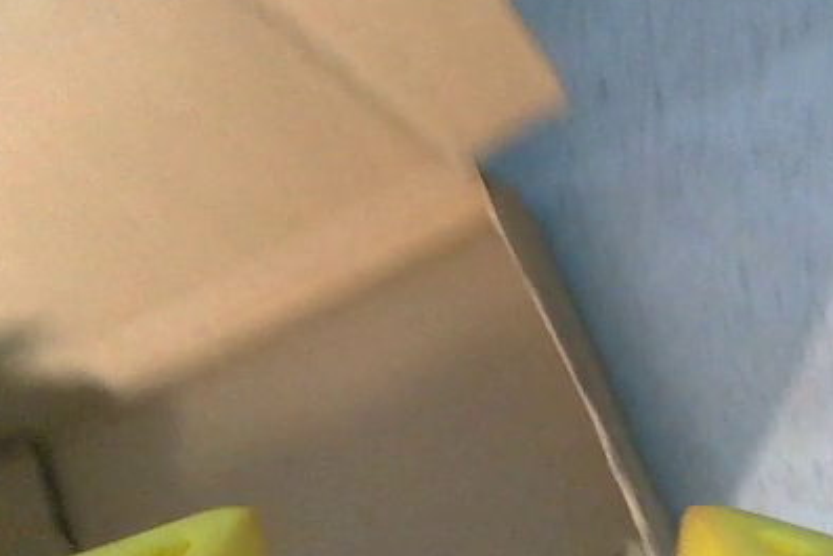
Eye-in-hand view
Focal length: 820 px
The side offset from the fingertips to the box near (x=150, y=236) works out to 10 cm left.
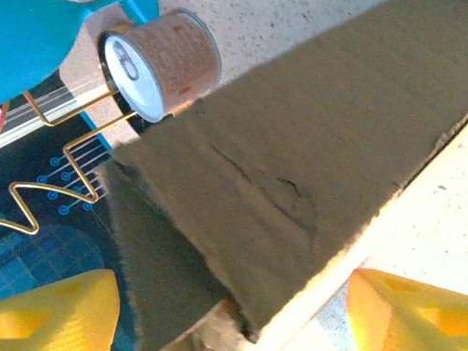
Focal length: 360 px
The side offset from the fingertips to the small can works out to 5 cm left.
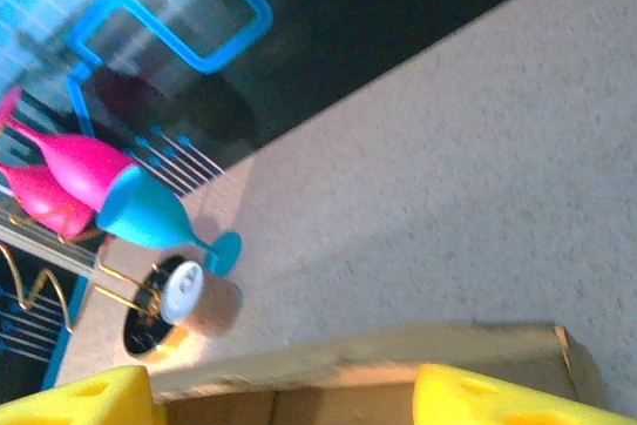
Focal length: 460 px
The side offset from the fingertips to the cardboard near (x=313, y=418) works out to 3 cm right.
